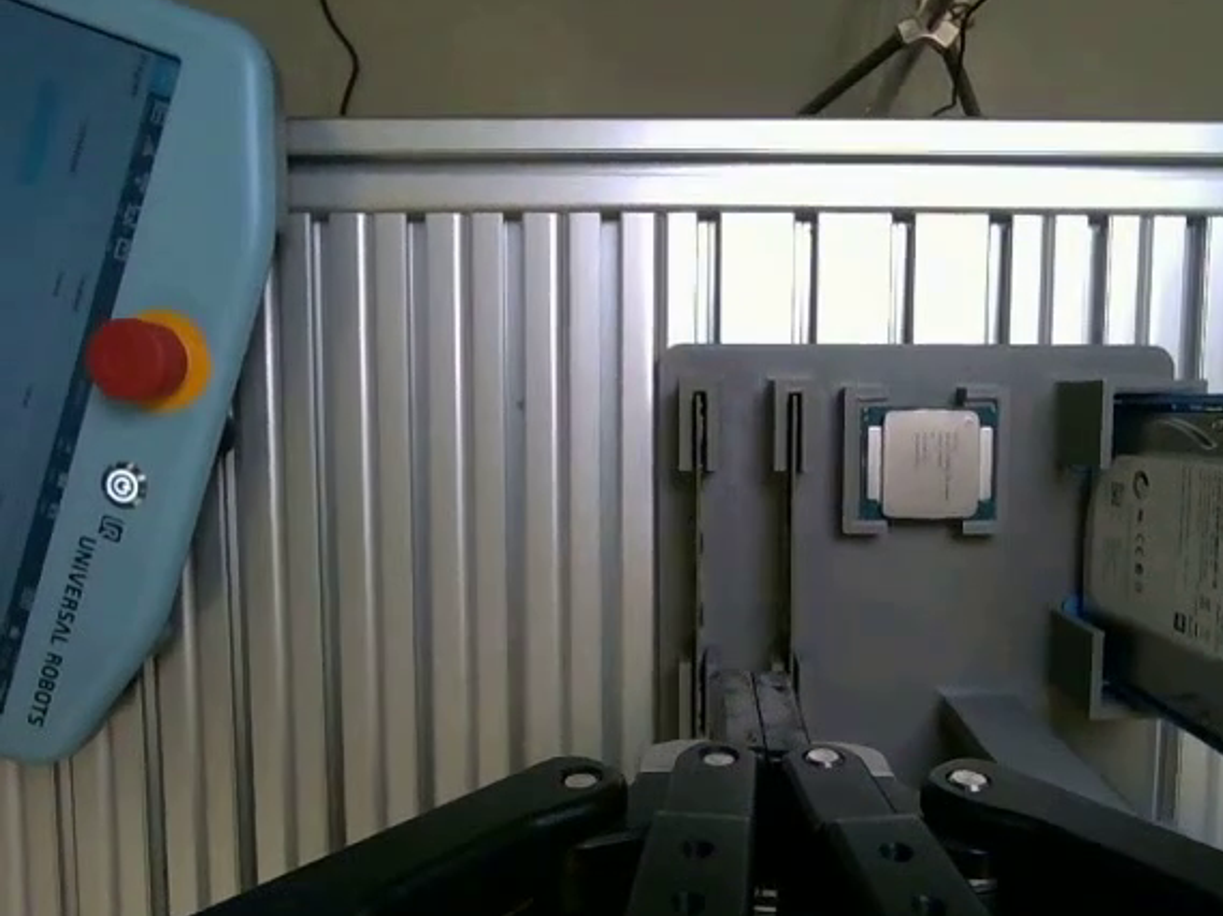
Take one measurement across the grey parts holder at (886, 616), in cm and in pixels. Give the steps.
True size: about 17.3 cm
Edge pixels: (658, 563), (1077, 563)
Size in the image = 1077 - 658 = 419 px
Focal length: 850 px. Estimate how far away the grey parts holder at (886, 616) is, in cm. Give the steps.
Depth = focal length * true size / size in the image = 850 * 17.3 / 419 = 35.1 cm
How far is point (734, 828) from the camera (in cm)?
9.2
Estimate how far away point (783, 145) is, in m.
0.343
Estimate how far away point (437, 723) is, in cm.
36.2
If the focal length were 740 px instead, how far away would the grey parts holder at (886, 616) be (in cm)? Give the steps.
Depth = focal length * true size / size in the image = 740 * 17.3 / 419 = 30.6 cm
